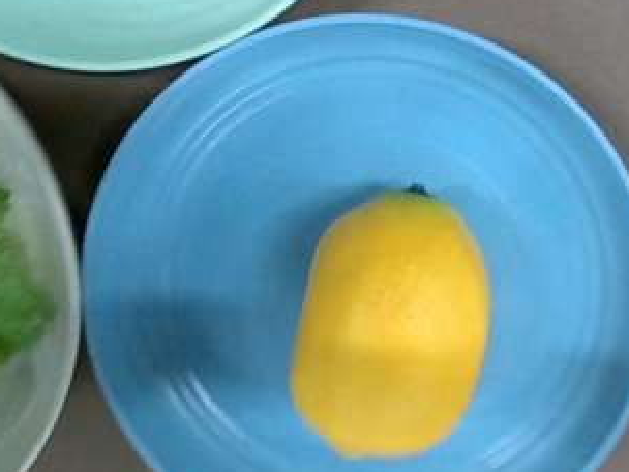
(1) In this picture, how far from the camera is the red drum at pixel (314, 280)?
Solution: No red drum in view.
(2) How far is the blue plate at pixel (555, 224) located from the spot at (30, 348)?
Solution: 184 millimeters.
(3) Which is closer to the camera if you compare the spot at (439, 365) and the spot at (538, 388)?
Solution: The spot at (439, 365).
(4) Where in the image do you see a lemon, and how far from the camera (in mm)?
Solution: (392, 321), 238 millimeters
